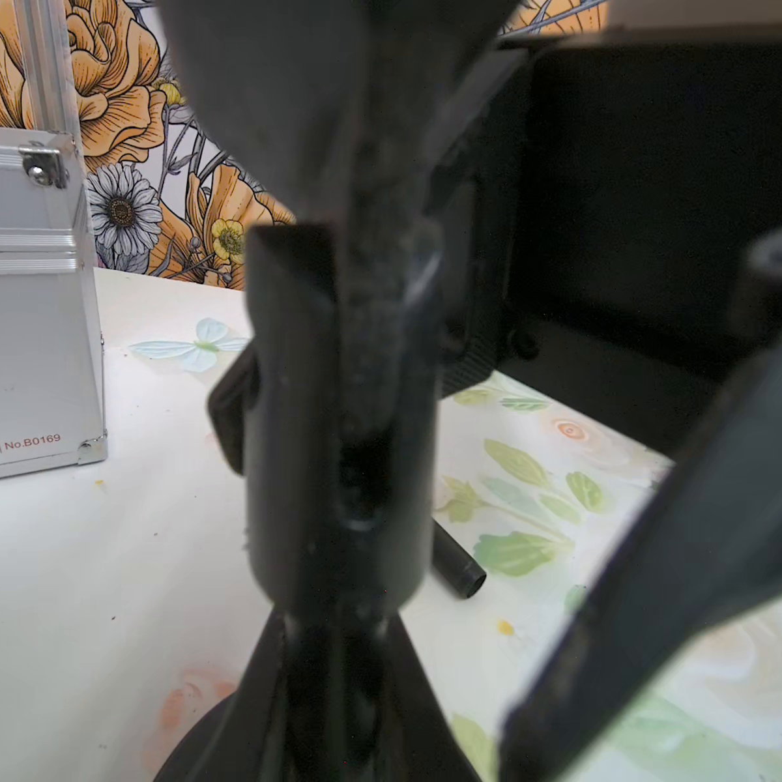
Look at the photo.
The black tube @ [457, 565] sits 14 cm from the gripper's fingertips.
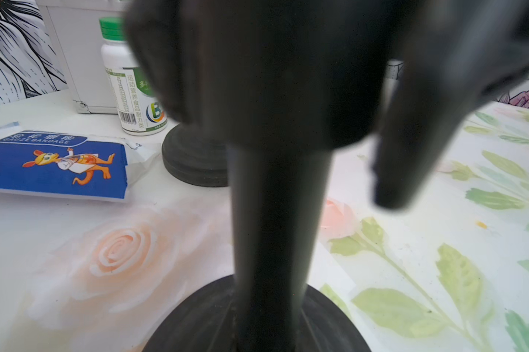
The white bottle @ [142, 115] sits 25 cm from the gripper's fingertips.
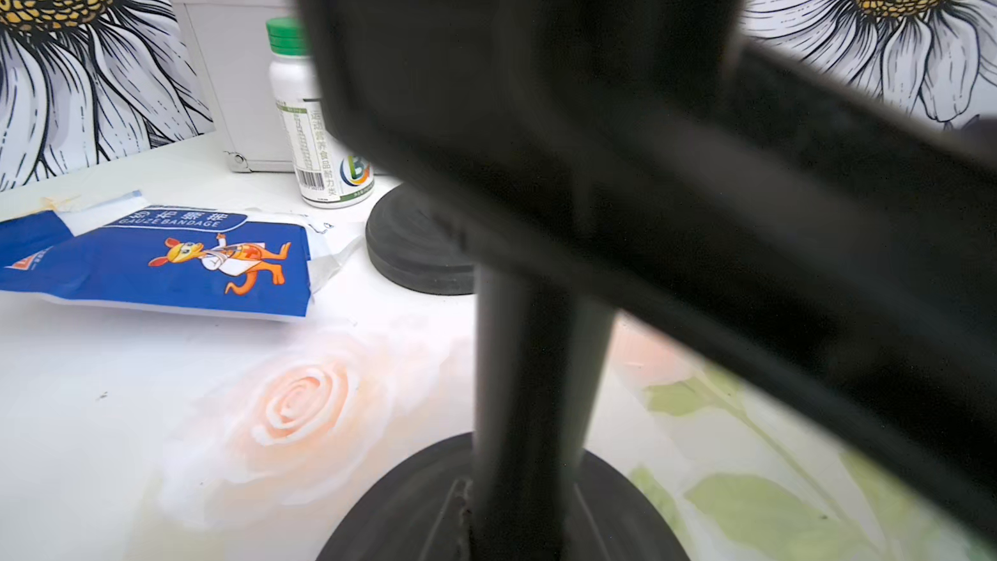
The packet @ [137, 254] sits 21 cm from the gripper's fingertips.
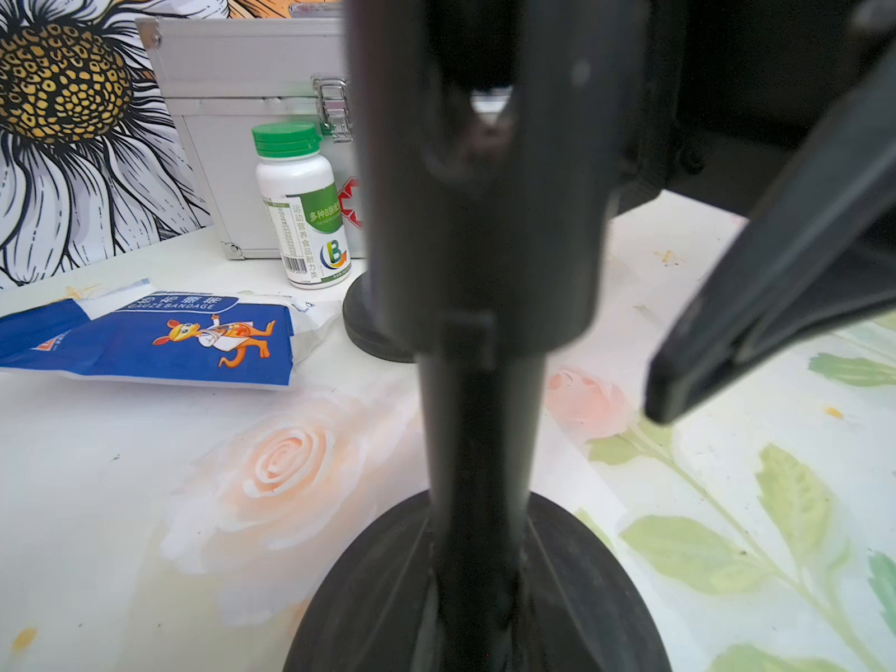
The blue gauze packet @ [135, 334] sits 22 cm from the gripper's fingertips.
